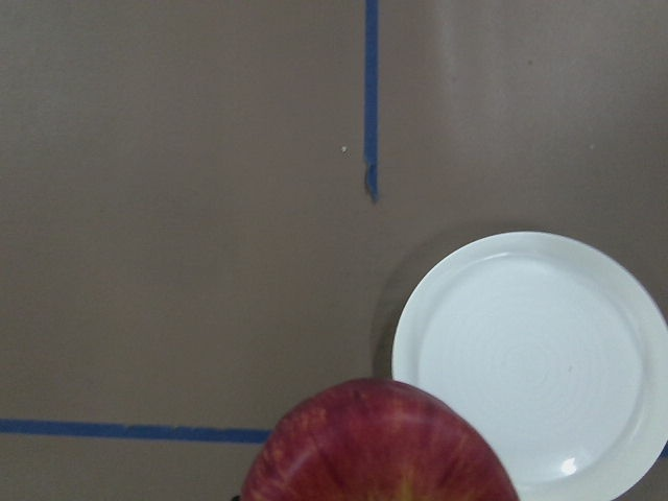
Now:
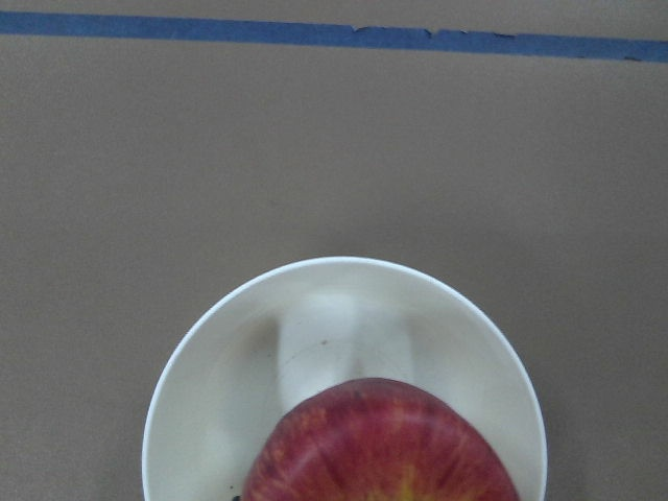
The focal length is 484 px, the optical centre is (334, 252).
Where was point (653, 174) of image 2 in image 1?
out of view
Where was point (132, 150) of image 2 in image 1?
out of view
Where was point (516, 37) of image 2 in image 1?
[218, 435]
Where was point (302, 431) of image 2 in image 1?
moved
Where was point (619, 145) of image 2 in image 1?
out of view
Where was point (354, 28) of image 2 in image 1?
[120, 429]
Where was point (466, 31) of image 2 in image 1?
[188, 432]
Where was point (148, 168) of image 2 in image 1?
out of view
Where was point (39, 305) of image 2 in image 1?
out of view
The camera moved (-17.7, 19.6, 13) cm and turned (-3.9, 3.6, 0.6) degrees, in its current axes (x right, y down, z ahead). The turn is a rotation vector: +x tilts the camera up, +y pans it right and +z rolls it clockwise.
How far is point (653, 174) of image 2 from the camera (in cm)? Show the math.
Match in image 1: out of view, so can't triangulate
Depth ≈ 20.3 cm
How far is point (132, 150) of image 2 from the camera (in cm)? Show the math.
Match in image 1: out of view, so can't triangulate
Depth ≈ 19.7 cm
